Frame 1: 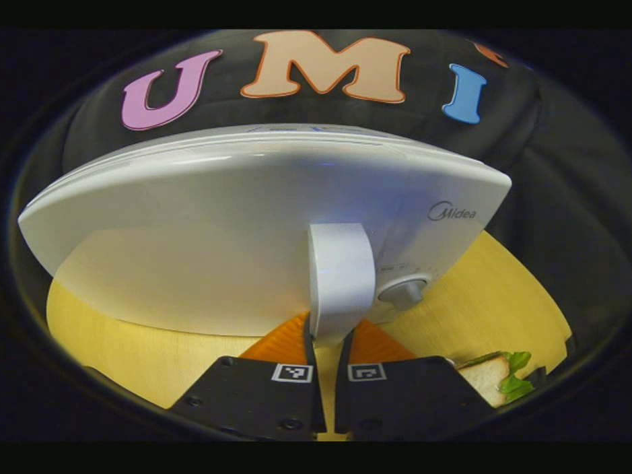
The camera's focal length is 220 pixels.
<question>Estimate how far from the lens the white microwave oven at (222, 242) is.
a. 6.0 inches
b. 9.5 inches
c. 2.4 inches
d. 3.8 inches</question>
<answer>d</answer>
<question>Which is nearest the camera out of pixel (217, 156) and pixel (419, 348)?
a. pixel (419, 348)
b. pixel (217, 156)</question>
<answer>b</answer>
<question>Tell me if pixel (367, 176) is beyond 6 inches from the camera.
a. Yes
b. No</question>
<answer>b</answer>
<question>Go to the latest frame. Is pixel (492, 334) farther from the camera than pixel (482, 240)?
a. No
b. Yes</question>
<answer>a</answer>
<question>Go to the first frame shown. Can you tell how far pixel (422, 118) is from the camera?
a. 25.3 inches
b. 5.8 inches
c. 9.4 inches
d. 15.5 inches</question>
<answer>d</answer>
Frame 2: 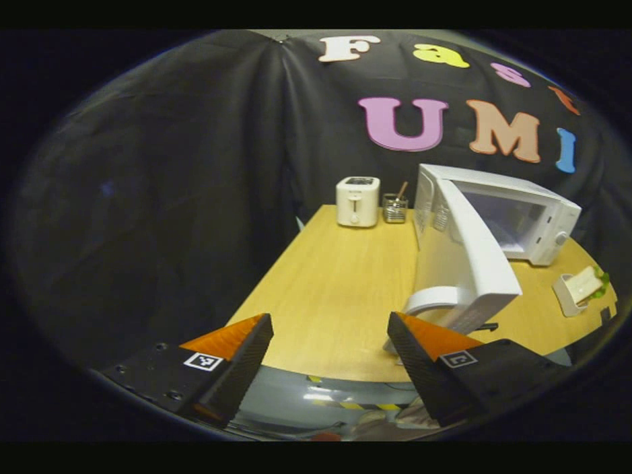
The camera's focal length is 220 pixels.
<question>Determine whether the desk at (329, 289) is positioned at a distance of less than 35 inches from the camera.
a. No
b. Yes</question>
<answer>b</answer>
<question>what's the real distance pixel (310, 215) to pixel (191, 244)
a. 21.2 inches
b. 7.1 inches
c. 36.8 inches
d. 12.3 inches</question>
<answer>a</answer>
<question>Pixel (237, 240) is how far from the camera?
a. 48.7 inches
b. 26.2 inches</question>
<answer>b</answer>
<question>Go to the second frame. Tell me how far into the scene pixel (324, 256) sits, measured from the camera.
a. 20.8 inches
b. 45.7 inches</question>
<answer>a</answer>
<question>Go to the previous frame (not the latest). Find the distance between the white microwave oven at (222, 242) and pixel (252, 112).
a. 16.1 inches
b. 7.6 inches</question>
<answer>a</answer>
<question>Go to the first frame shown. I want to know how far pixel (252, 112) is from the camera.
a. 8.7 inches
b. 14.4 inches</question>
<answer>b</answer>
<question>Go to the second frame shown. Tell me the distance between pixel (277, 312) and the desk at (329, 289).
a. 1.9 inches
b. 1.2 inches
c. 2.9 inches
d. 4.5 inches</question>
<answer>d</answer>
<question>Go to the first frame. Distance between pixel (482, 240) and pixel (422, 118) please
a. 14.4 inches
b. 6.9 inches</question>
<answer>a</answer>
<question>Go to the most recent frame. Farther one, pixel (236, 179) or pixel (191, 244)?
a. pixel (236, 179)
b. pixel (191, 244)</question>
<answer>a</answer>
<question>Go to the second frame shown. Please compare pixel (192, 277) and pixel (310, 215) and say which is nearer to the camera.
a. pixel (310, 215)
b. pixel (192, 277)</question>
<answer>b</answer>
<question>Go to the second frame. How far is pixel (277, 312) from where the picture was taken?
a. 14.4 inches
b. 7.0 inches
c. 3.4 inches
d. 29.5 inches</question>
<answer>a</answer>
